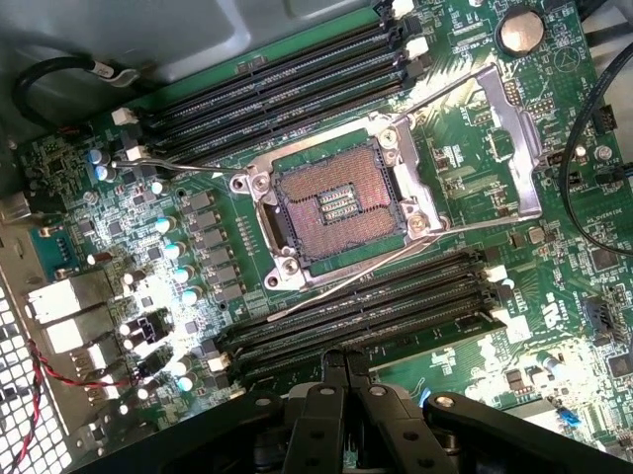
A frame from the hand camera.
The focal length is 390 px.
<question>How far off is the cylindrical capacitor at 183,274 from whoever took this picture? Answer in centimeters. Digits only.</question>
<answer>20.9</answer>
